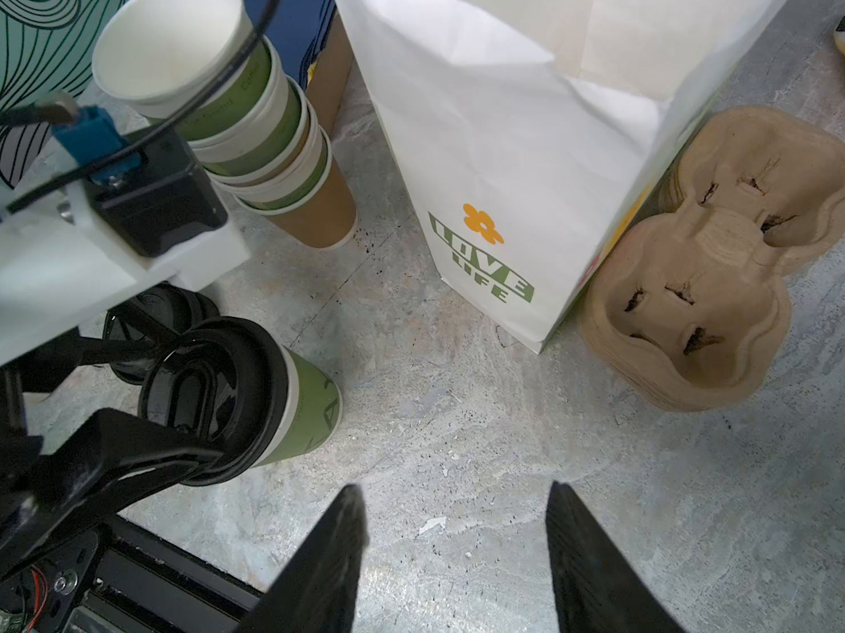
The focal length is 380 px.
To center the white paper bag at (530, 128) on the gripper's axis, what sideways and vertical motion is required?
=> In the gripper's own frame, pointing the fingers straight at the white paper bag at (530, 128) calls for a shift of 2.2 cm to the right and 7.7 cm up.
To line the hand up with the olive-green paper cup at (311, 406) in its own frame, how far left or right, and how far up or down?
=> Move the gripper 9.8 cm to the left and 10.6 cm down.
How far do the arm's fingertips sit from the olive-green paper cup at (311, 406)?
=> I estimate 20.5 cm.
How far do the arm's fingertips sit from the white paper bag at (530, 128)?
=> I estimate 9.3 cm.
